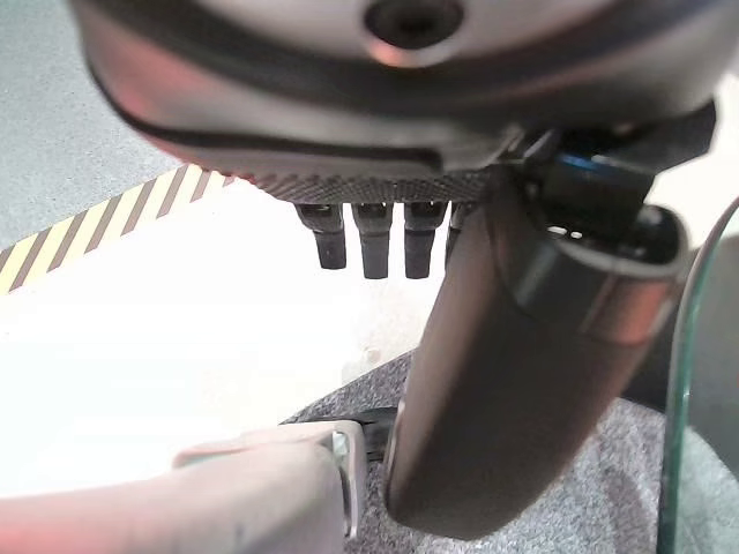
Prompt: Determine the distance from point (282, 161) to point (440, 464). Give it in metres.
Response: Approximately 0.061 m.

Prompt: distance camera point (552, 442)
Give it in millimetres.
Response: Approximately 54 mm.

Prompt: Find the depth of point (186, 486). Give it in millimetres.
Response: Approximately 67 mm.

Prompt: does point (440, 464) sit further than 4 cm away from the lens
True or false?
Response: True.

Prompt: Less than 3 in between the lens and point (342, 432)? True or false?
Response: False.

